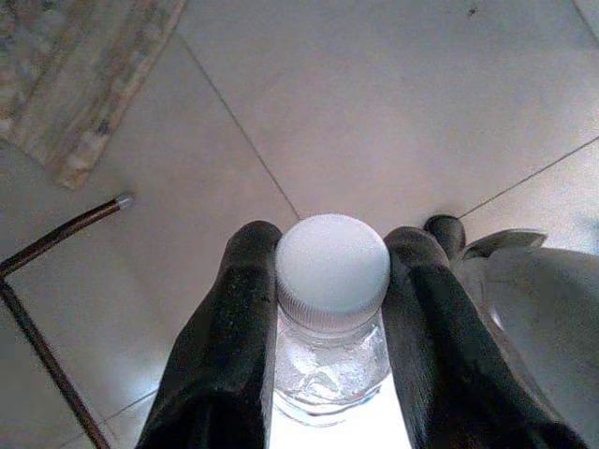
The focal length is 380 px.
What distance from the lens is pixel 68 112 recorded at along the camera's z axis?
66.5 centimetres

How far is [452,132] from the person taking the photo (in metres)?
0.58

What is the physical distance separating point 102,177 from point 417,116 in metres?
0.57

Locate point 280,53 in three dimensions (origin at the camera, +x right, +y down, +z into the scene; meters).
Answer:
(-0.035, -0.272, 0.602)

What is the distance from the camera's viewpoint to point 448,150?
22.89 inches

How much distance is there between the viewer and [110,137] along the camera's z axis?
0.68 meters

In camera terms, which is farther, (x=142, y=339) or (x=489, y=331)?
(x=142, y=339)

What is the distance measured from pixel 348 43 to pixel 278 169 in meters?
0.23

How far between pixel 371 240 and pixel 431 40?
1.895 ft

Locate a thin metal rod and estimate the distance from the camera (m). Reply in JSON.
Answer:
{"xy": [47, 243], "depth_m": 0.627}

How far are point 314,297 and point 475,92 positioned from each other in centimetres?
58.9

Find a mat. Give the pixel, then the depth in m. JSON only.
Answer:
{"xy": [83, 84], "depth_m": 0.653}

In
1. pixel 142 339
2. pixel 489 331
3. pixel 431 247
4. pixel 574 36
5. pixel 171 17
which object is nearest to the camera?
pixel 489 331

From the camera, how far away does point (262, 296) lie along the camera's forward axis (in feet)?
0.23

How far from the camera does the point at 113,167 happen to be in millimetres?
694

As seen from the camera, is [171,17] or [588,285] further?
[171,17]

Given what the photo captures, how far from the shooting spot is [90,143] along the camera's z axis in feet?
2.20

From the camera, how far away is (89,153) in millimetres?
676

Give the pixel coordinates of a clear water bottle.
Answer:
(332,271)

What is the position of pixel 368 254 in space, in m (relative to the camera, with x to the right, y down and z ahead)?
(0.015, 0.007, 0.086)
